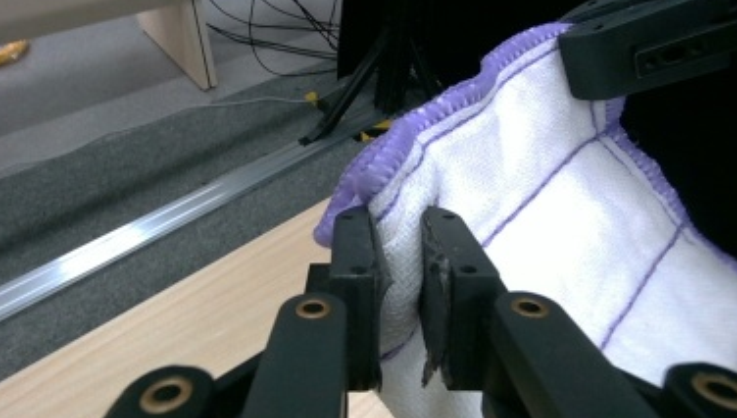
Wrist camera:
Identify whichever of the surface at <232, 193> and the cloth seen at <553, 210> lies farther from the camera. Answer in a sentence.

Checking the surface at <232, 193> against the cloth seen at <553, 210>, the farther from the camera turns out to be the surface at <232, 193>.

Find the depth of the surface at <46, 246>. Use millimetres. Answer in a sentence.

Along the camera's viewing axis, the surface at <46, 246> is 1036 millimetres out.

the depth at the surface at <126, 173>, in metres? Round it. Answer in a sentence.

The z-distance from the camera to the surface at <126, 173> is 1.22 metres.

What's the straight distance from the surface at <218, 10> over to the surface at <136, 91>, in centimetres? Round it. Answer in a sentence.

A straight line from the surface at <218, 10> to the surface at <136, 91> would be 57 centimetres long.

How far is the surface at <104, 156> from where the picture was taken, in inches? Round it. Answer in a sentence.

Relative to the camera, the surface at <104, 156> sits at a depth of 49 inches.

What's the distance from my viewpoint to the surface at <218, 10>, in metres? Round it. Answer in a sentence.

In camera coordinates, the surface at <218, 10> has a depth of 1.80 metres.

